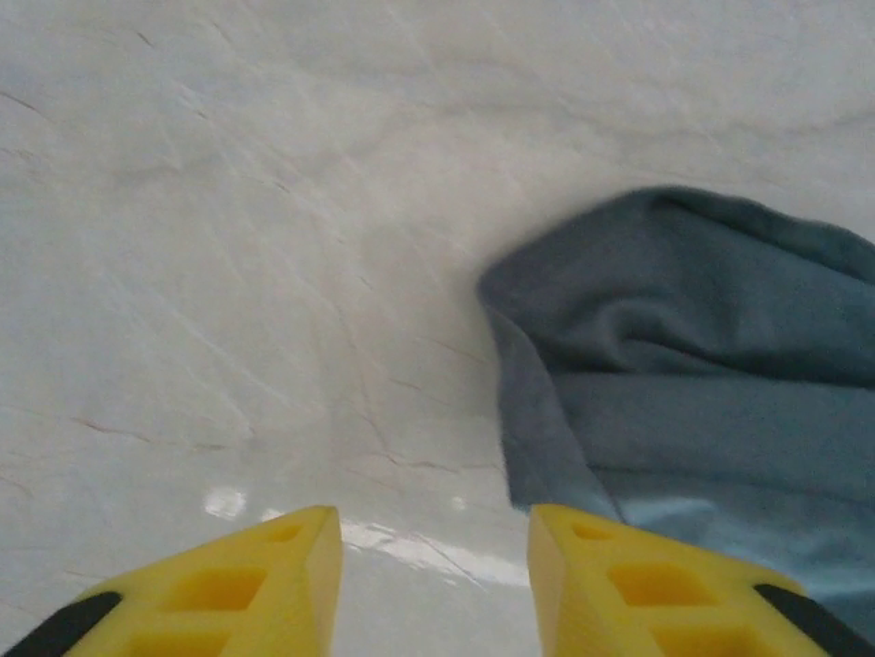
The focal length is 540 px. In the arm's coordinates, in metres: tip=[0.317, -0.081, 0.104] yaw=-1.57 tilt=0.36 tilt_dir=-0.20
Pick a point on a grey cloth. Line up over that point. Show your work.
Grey cloth: pixel (685, 331)
Going straight down, the gripper lands at: (412, 412)
Offset right in the picture ≈ 0.089 m
Offset up in the picture ≈ 0.026 m
Picture right, in the arm's axes = (cos(yaw), sin(yaw)) = (cos(-1.57), sin(-1.57)) = (0.001, -1.000)
Picture up, in the arm's axes = (-sin(yaw), cos(yaw)) = (1.000, 0.001)
Move = offset right × picture right + offset up × picture up = 0.089 × (0.001, -1.000) + 0.026 × (1.000, 0.001) = (0.026, -0.089) m
New position = tip + move = (0.317, -0.081) + (0.026, -0.089) = (0.343, -0.170) m
Length of the move = √(0.026² + (-0.089)²) = 0.093 m
Lined up already (within 0.02 m)? 0.093 ≥ 0.02, so no
